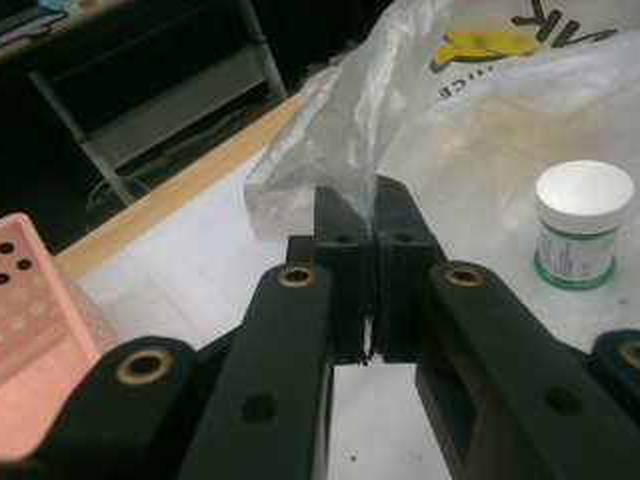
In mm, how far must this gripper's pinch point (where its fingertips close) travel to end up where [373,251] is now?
15

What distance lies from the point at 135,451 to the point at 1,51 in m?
1.178

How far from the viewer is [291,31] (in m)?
2.098

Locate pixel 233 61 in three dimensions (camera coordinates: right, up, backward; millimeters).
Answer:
(-338, 699, -1704)

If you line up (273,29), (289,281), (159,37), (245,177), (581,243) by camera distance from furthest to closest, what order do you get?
(273,29)
(159,37)
(245,177)
(581,243)
(289,281)

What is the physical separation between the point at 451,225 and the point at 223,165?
10.46 inches

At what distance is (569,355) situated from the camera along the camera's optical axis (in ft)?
0.193

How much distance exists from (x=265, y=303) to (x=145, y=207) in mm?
415

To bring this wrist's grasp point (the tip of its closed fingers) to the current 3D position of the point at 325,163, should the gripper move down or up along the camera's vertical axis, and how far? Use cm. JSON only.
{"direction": "up", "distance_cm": 1.9}

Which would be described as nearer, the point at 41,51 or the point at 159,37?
the point at 41,51

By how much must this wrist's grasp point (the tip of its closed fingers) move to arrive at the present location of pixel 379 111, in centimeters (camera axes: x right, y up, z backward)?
(0.9, 3.4, -2.1)

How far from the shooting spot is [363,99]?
130 millimetres

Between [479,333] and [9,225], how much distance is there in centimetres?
30.9

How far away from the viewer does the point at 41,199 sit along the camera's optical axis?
5.041 ft

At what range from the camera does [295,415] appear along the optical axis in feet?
0.168

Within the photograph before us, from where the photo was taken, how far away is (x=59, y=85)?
1372 mm

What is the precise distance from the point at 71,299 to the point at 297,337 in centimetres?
18.2

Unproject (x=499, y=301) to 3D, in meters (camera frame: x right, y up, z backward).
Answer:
(0.030, -0.010, -0.072)

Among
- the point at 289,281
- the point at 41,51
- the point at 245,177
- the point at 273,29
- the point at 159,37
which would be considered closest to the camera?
the point at 289,281

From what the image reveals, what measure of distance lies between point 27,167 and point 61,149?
0.411 ft

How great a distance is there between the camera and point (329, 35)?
2.240 m

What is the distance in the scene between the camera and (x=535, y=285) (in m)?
0.229

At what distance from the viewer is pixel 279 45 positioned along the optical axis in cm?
208.3

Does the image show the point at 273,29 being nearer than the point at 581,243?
No

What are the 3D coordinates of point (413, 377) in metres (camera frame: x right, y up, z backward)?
(0.046, -0.068, -0.214)

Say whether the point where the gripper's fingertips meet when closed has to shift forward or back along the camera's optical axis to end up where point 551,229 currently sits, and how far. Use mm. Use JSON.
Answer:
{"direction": "forward", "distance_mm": 95}

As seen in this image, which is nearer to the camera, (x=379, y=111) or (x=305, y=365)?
(x=305, y=365)
